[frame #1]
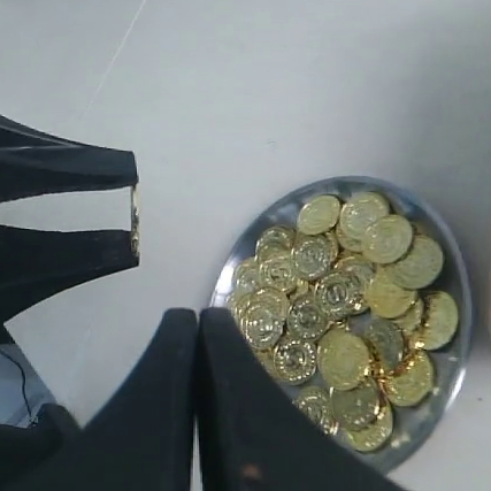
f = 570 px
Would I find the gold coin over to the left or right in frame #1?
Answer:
Right.
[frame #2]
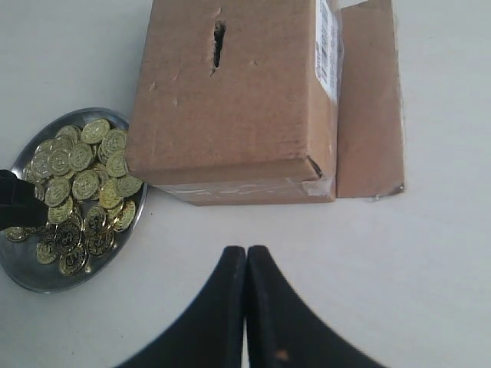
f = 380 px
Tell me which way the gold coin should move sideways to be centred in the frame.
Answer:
Right.
